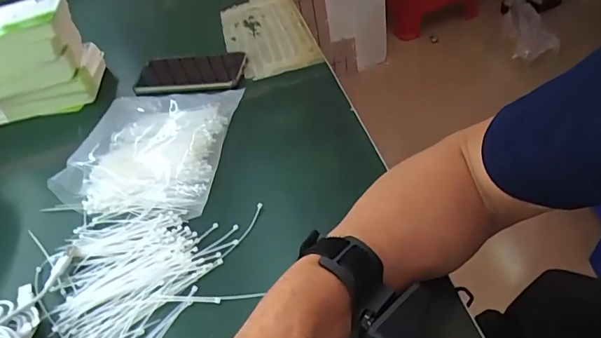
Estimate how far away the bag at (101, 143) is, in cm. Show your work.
Edge pixels: (48, 187), (244, 88)
Physical size ≈ 27.0 cm
Apparent size = √((244 − 48)² + (187 − 88)²) = 220 px
Focal length ≈ 430 px
Distance = focal length × physical size ÷ apparent size = 430 × 27.0 ÷ 220 = 52.8 cm
